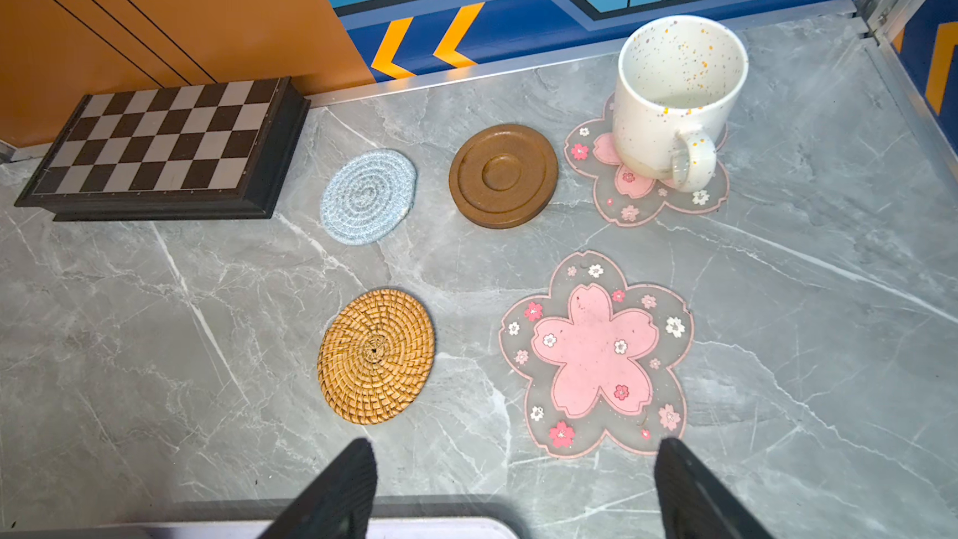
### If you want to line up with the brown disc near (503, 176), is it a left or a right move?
left

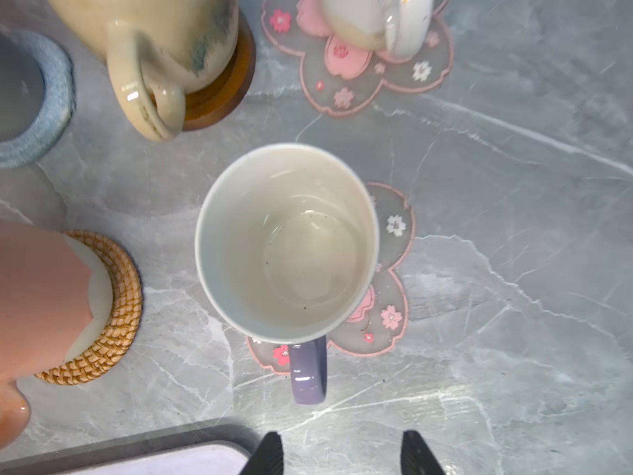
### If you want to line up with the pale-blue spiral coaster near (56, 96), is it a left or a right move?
left

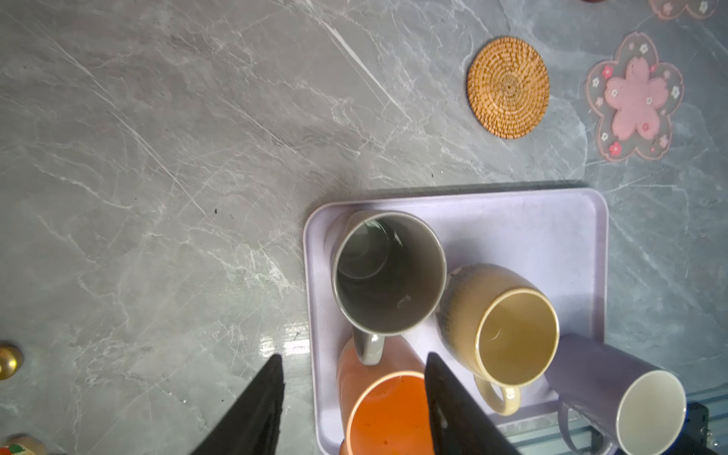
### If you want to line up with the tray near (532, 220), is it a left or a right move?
right

